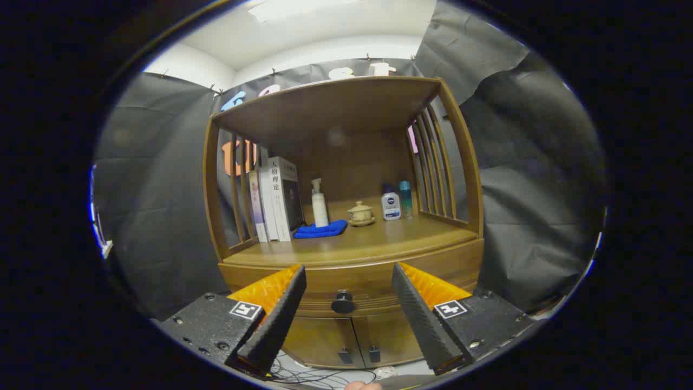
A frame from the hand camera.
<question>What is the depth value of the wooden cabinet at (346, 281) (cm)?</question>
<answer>25.6cm</answer>
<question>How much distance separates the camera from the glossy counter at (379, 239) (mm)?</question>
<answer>381mm</answer>
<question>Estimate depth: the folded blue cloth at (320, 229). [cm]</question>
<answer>47.5cm</answer>
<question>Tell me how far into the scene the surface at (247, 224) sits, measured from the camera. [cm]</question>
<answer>42.8cm</answer>
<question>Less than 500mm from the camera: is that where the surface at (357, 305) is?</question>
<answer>Yep</answer>
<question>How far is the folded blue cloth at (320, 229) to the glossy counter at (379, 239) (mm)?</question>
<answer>176mm</answer>
